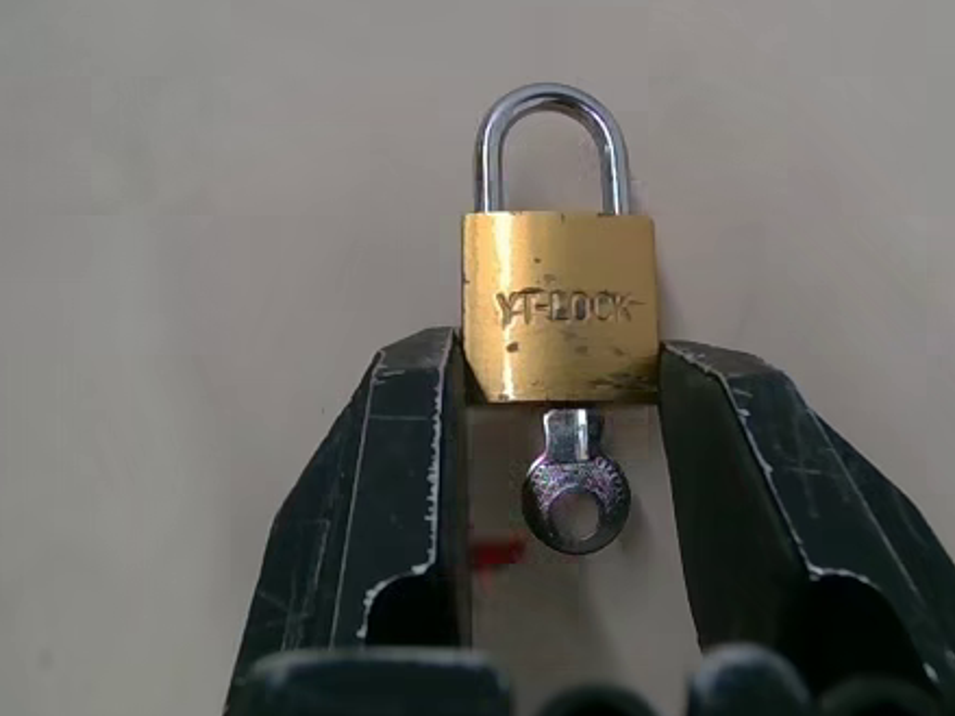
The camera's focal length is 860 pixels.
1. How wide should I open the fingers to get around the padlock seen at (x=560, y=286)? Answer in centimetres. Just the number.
2.3
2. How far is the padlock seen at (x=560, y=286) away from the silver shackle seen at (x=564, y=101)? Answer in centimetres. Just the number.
2.6
